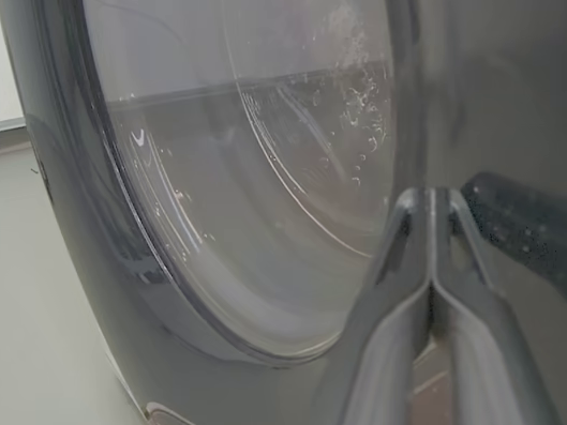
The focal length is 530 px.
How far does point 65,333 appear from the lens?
2.570 ft

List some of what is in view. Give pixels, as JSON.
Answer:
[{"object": "door", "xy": [230, 93]}]

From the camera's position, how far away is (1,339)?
778mm

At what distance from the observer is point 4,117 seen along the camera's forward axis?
3.550 feet

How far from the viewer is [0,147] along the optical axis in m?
1.217
